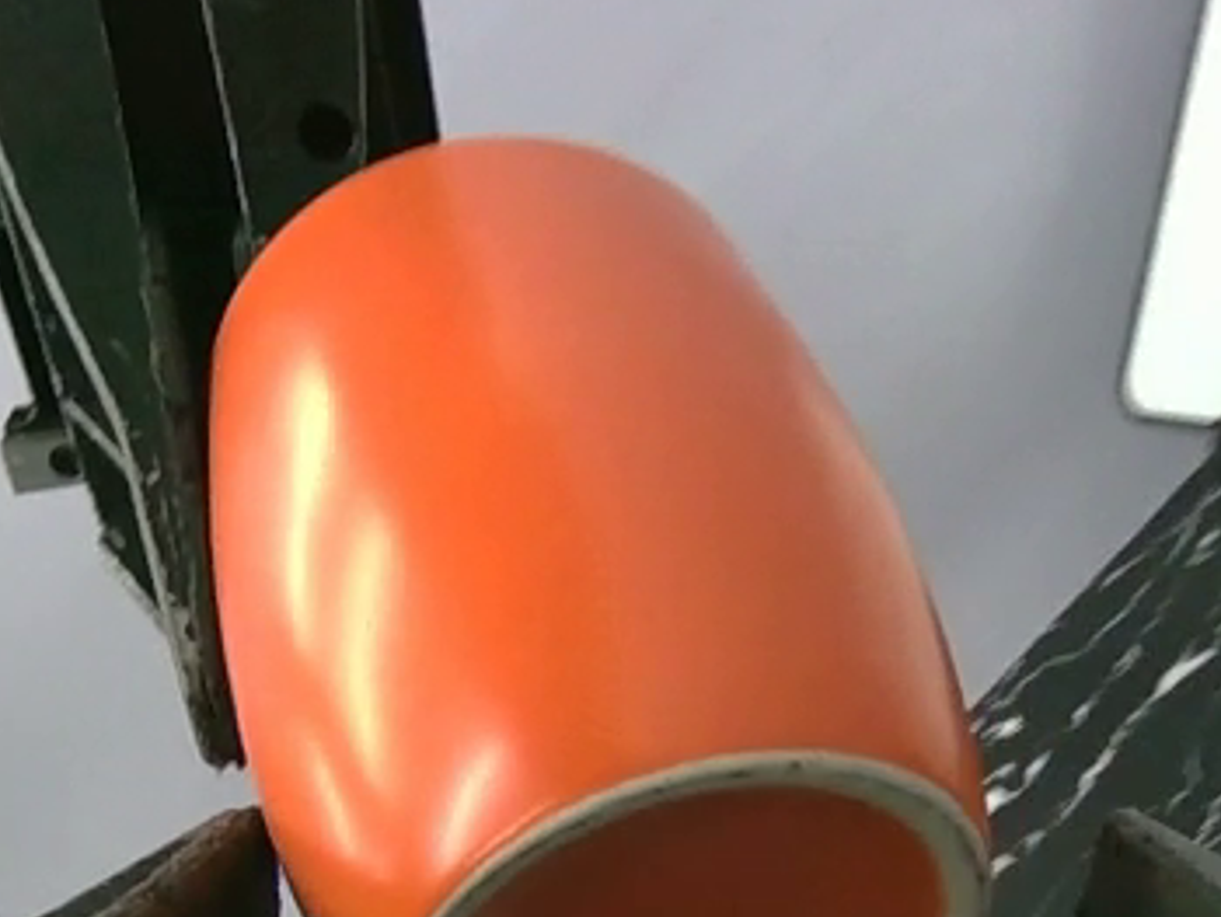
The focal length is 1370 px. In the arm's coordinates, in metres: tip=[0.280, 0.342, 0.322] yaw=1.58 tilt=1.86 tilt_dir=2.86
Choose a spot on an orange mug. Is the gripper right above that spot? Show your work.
Orange mug: at (608, 744)
Where the gripper would land: (681, 841)
Offset right in the image: about 0.020 m, after correcting for the viewing angle (in raw pixels, the point is left of the landing spot)
Offset up in the image: about -0.035 m, after correcting for the viewing angle (in raw pixels, the point is above the landing spot)
Image right, in the arm's axes = (cos(yaw), sin(yaw)) = (cos(1.58), sin(1.58)) = (-0.009, 1.000)
Image up, in the arm's axes = (-sin(yaw), cos(yaw)) = (-1.000, -0.009)
Move = offset right * image right + offset up * image up = 0.020 * (-0.009, 1.000) + (-0.035) * (-1.000, -0.009) = (0.035, 0.020) m
Goal = tip + move = (0.280, 0.342) + (0.035, 0.020) = (0.315, 0.362) m
Distance to move = sqrt(0.035^2 + 0.020^2) = 0.040 m
Lined up (within 0.02 m)? 0.040 >= 0.02, so no
